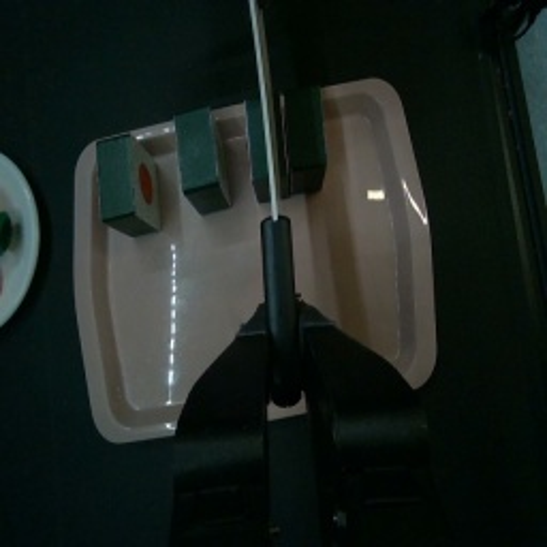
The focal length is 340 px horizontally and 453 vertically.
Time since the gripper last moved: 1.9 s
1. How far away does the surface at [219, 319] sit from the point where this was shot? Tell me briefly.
The surface at [219, 319] sits about 21.4 centimetres away.
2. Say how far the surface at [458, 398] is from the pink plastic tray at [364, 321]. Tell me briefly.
It comes to 6.7 centimetres.
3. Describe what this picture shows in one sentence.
A black gripper holds a thin blade with a black handle over a pinkish tray with a row of dark green blocks on it, all on a dark surface.
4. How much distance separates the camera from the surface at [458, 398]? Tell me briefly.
It's roughly 20.4 centimetres from the lens.
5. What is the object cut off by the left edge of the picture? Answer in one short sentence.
It is a round, pale plate or dish.
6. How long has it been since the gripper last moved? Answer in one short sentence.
It has been 1.9 seconds since the gripper last moved.
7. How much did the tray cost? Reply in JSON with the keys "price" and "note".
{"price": null, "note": "The price can't be told from the photo."}
